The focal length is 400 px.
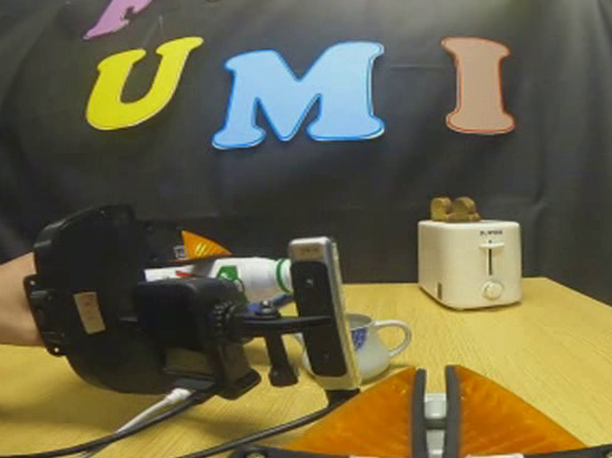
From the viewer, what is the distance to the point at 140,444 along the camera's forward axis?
22.5 cm

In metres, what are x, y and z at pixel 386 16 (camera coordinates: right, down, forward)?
(0.161, -0.592, 0.796)

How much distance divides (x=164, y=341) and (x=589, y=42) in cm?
102.1

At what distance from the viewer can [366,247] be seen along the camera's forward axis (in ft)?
2.638

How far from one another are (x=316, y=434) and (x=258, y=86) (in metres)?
0.863

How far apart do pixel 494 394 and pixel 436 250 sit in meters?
0.524

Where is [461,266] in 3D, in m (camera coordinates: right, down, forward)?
(0.227, 0.065, 0.529)

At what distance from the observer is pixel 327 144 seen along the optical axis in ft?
2.604

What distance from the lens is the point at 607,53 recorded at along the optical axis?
588mm

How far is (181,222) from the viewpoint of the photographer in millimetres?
879

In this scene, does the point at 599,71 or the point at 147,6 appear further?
the point at 147,6

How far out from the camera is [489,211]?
74.1cm

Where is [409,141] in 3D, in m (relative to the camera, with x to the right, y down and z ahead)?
(0.209, -0.208, 0.759)

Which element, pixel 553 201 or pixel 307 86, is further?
pixel 307 86

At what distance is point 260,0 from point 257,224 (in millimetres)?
706

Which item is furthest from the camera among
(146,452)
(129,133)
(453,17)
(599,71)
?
(129,133)

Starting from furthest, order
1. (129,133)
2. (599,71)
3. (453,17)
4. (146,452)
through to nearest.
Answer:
(129,133)
(453,17)
(599,71)
(146,452)

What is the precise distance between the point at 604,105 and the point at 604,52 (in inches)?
6.60

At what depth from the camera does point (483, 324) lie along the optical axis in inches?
17.87

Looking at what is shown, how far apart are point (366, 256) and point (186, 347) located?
64.6 cm

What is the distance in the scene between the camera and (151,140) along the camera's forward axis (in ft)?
2.908

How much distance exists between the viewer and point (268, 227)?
83.7 centimetres

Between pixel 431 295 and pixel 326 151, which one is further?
pixel 326 151
